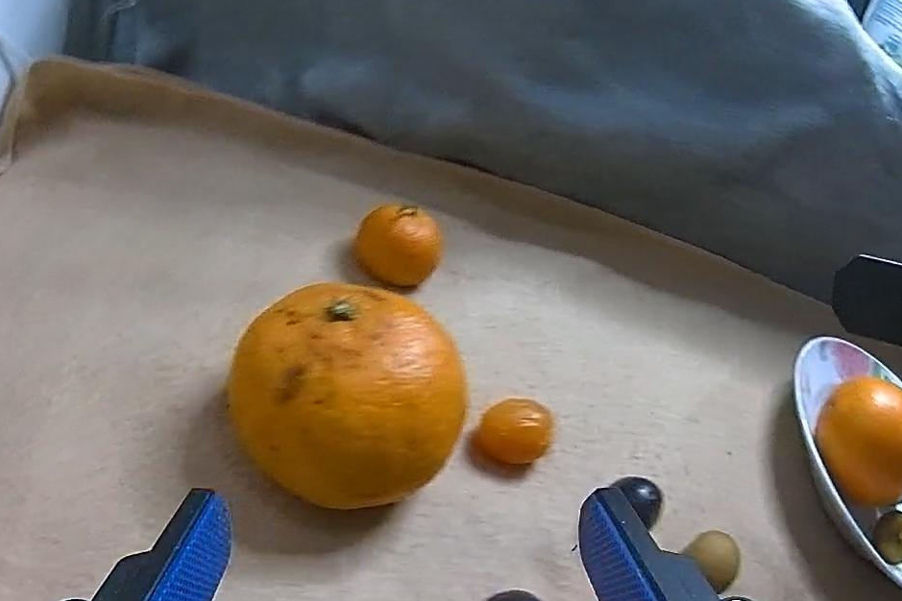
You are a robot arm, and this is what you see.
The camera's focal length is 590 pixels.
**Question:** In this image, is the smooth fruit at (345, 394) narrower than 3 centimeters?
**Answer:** No.

